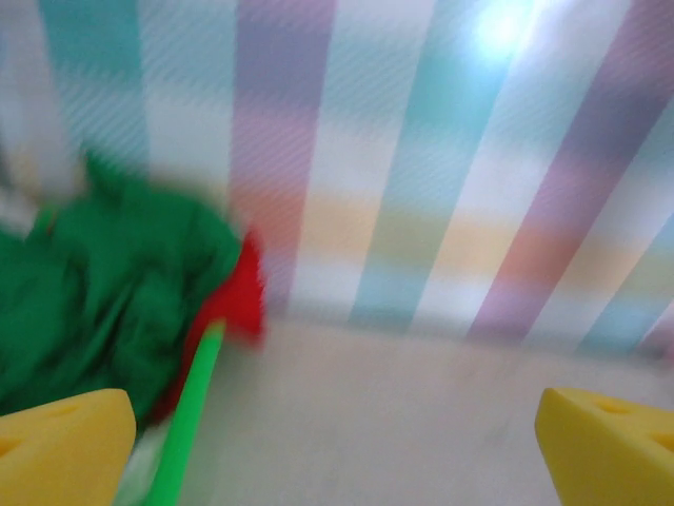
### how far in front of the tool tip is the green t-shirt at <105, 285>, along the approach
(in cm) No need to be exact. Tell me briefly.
Something like 25 cm.

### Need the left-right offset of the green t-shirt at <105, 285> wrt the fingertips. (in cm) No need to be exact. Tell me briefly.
20 cm left, more or less.

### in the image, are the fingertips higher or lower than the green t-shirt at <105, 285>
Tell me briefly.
The fingertips are lower in the image.

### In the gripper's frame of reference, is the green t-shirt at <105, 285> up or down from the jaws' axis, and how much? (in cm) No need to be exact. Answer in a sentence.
Go 12 cm down.

